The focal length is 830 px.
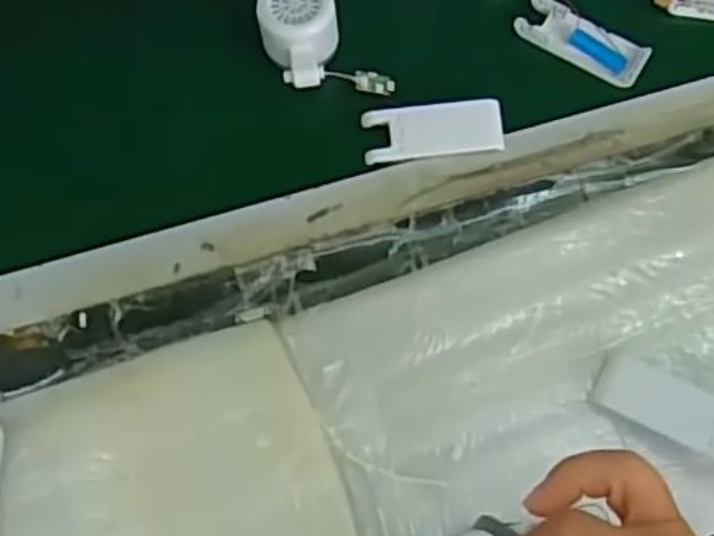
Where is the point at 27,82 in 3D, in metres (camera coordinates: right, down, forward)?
(-0.287, -0.163, 0.736)

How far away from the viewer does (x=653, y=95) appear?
0.621 metres

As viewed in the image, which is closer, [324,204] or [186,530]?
[186,530]

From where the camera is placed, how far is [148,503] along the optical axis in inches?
20.95

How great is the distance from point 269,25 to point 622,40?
10.83 inches

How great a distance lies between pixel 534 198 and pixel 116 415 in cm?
32.3

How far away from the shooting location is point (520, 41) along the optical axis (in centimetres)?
65.1

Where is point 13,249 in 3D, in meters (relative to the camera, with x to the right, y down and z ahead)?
(-0.309, -0.018, 0.773)

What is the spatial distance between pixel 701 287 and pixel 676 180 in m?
0.084

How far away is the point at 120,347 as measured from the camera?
57.4 cm

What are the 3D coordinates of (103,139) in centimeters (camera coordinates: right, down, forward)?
(-23.0, -11.8, 76.6)

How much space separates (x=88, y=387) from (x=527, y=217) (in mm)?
322

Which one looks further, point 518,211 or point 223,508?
point 518,211

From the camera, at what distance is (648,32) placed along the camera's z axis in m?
0.654

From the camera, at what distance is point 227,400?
551 mm

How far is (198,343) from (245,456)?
8.2 centimetres

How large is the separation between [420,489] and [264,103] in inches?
15.53

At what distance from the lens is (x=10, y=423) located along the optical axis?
55.4cm

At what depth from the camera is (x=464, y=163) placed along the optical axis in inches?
23.86

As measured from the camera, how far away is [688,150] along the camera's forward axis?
1.969ft
